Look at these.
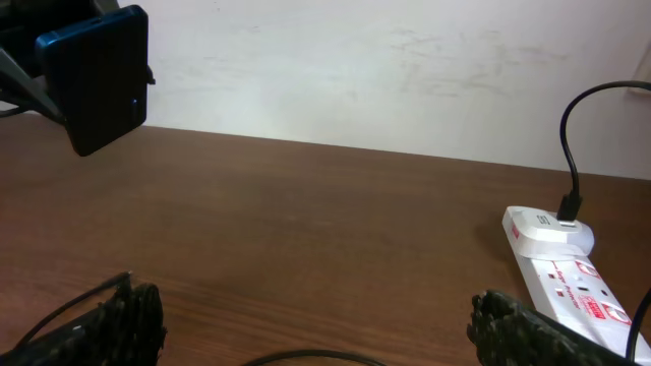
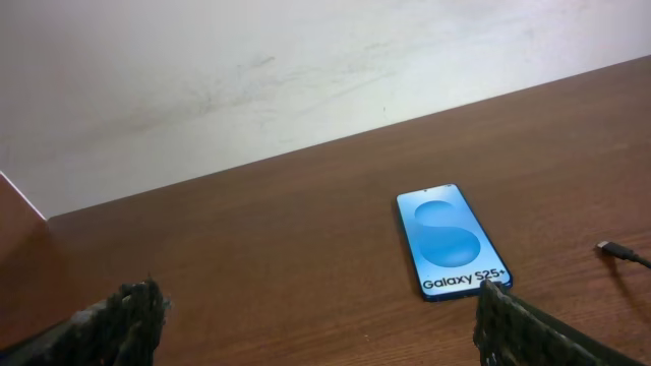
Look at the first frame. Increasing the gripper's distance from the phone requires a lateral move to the right.
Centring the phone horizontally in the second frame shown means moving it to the left.
